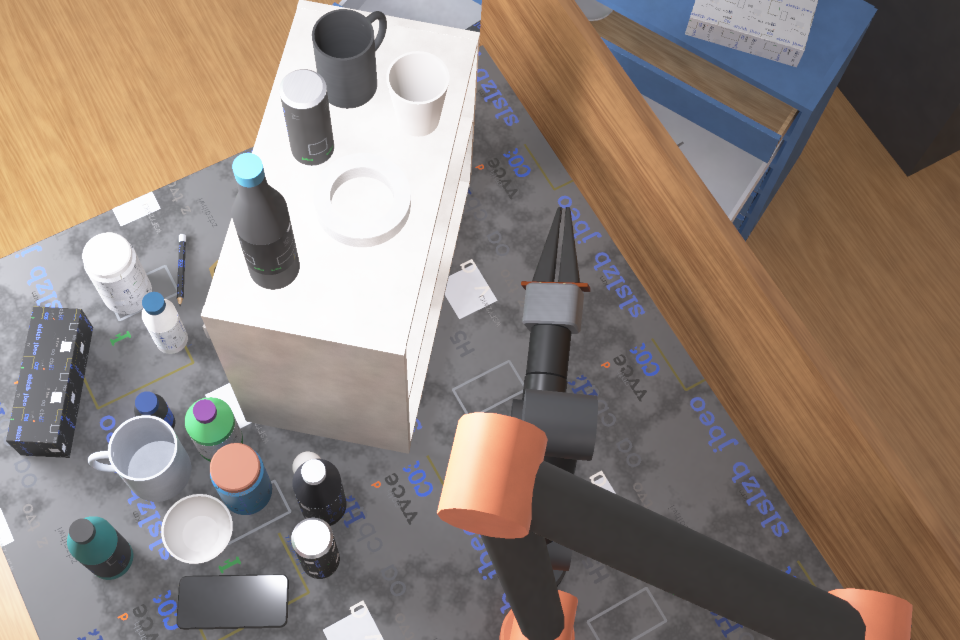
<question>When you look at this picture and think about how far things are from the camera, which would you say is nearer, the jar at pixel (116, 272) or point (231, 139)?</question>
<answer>jar at pixel (116, 272)</answer>
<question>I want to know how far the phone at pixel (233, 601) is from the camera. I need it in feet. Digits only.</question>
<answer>5.4</answer>
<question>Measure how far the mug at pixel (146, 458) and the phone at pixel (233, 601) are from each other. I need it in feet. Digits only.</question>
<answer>0.8</answer>
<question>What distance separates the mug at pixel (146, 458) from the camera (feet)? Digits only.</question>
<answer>5.7</answer>
